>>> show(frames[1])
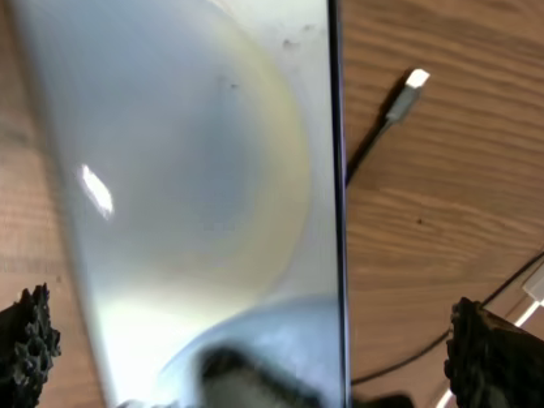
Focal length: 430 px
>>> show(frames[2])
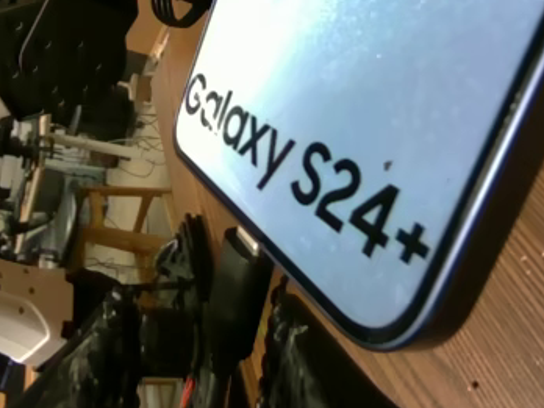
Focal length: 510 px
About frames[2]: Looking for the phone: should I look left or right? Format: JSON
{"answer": "right"}
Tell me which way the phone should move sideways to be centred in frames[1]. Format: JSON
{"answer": "right"}
